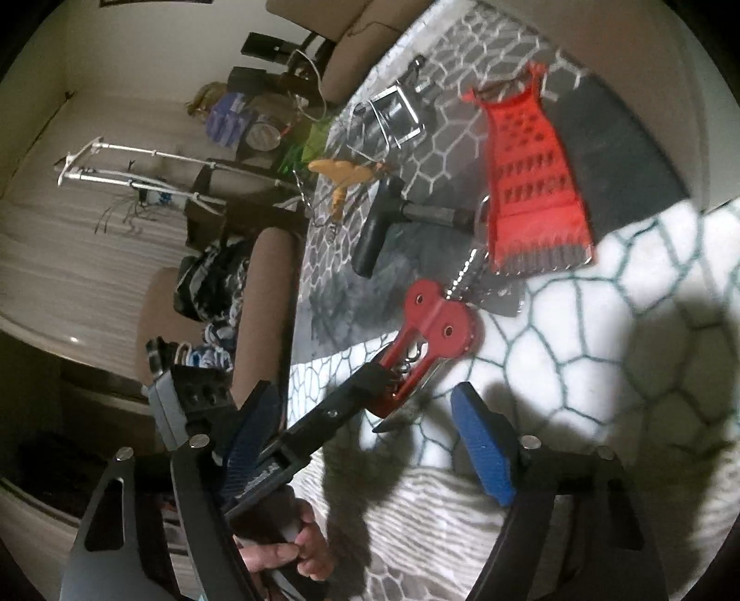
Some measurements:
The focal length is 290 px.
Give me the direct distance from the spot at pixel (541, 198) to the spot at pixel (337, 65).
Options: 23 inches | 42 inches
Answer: 42 inches
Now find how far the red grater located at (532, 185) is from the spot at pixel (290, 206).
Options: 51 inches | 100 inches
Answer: 51 inches
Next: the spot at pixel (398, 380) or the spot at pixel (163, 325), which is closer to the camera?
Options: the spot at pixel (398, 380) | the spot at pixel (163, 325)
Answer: the spot at pixel (398, 380)
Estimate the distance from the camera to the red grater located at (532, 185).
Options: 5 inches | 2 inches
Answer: 5 inches
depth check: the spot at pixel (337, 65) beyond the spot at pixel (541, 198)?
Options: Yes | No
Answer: Yes
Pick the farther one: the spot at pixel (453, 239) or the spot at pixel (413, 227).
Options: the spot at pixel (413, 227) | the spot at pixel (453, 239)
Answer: the spot at pixel (413, 227)
